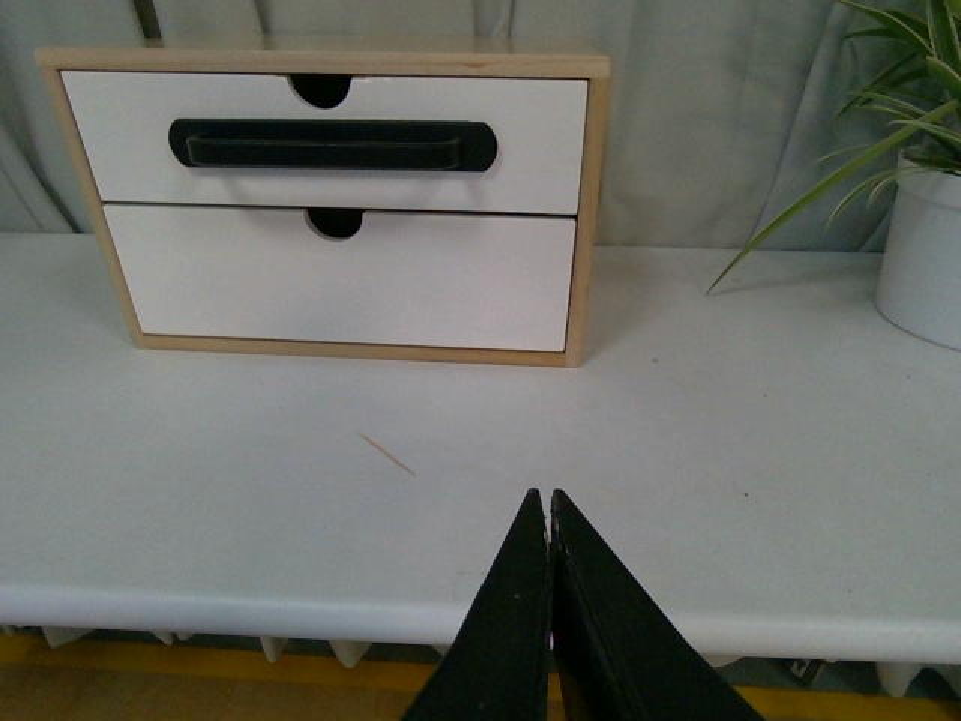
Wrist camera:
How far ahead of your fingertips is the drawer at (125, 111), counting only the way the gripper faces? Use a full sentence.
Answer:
Along where the gripper points, the separation between its tips and the drawer at (125, 111) is 32 centimetres.
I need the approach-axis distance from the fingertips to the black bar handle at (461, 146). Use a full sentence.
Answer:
The fingertips would draw level with the black bar handle at (461, 146) after a forward move of 30 centimetres.
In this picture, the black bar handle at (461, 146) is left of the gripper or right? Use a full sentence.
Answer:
With respect to the fingers, the black bar handle at (461, 146) is located on the left.
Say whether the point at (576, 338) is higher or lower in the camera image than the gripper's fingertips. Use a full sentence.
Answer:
The point at (576, 338) is higher in the camera image.
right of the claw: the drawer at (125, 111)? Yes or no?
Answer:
No
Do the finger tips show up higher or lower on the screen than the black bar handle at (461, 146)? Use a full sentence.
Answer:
The finger tips are lower in the picture.
